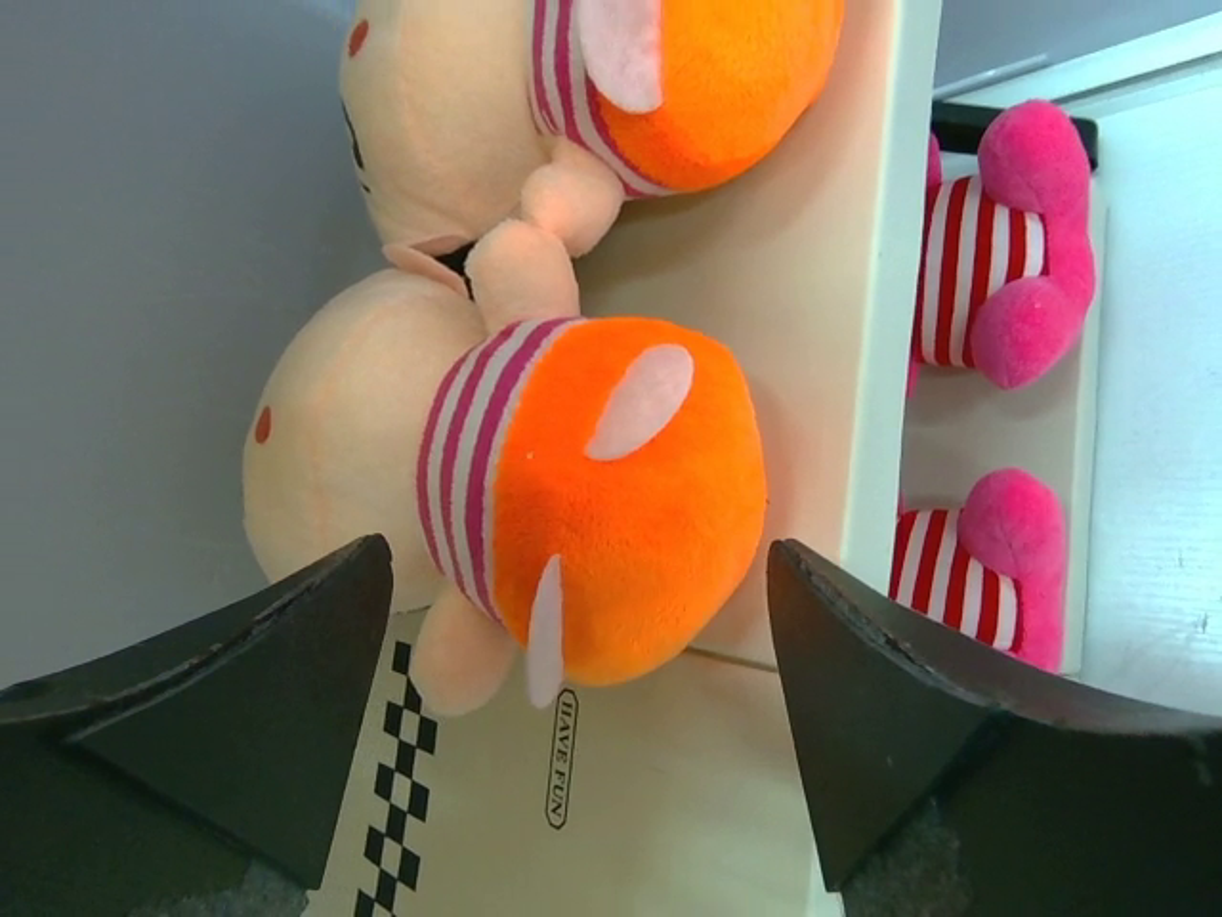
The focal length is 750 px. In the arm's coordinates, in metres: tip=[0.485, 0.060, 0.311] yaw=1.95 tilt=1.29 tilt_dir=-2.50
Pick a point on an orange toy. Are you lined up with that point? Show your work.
Orange toy: at (592, 495)
Where the gripper would land if it went straight down: (581, 553)
Offset right in the picture ~ 0.005 m
Offset up in the picture ~ 0.011 m
Picture right, in the arm's axes = (cos(yaw), sin(yaw)) = (cos(1.95), sin(1.95)) = (-0.370, 0.929)
Picture up, in the arm's axes = (-sin(yaw), cos(yaw)) = (-0.929, -0.370)
Move = offset right * picture right + offset up * picture up = 0.005 * (-0.370, 0.929) + 0.011 * (-0.929, -0.370) = (-0.012, 0.001) m
New position = tip + move = (0.485, 0.060) + (-0.012, 0.001) = (0.473, 0.061) m
Length of the move = sqrt((-0.012)**2 + 0.001**2) = 0.012 m
Lined up (within 0.02 m)? 0.012 < 0.02, so yes
